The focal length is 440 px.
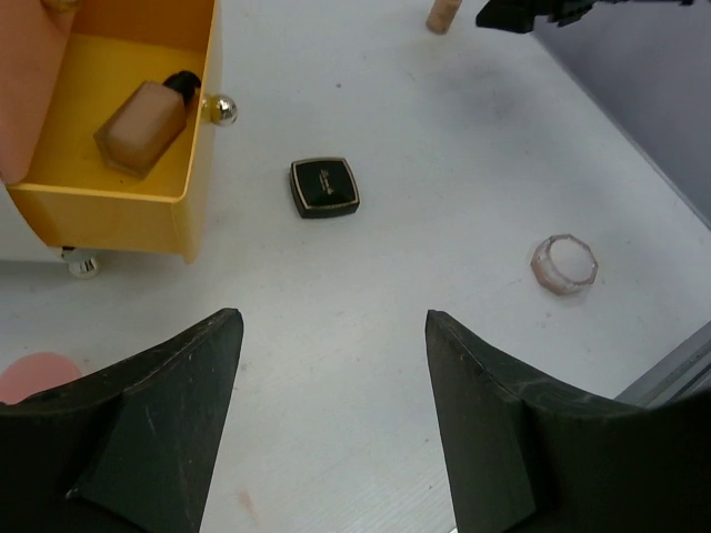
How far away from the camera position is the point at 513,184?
555mm

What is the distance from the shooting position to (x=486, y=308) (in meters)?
0.466

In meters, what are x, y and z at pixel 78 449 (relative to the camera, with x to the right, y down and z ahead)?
(-0.039, 0.026, 0.063)

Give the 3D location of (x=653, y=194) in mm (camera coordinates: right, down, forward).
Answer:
(435, -108, 612)

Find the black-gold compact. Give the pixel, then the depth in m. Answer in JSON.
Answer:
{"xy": [324, 184], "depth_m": 0.463}

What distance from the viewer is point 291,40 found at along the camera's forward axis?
57.6 centimetres

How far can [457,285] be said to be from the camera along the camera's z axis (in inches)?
18.50

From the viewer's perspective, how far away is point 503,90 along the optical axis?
636 millimetres

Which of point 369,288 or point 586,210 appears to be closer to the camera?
point 369,288

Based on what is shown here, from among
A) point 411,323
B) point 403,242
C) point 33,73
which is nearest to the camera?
point 33,73

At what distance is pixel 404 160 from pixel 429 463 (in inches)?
13.33

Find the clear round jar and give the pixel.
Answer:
(566, 263)

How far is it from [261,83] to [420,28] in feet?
0.933

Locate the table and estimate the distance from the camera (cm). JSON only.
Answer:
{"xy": [444, 133], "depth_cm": 56.7}

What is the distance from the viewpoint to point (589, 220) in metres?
0.559

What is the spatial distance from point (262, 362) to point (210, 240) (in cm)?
13.1

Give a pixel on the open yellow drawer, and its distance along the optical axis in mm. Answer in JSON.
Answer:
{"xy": [198, 146], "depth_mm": 278}

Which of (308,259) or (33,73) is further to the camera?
(308,259)

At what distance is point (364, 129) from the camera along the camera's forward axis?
53.7 cm

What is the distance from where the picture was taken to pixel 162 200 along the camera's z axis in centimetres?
24.3

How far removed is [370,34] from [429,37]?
9.6 centimetres
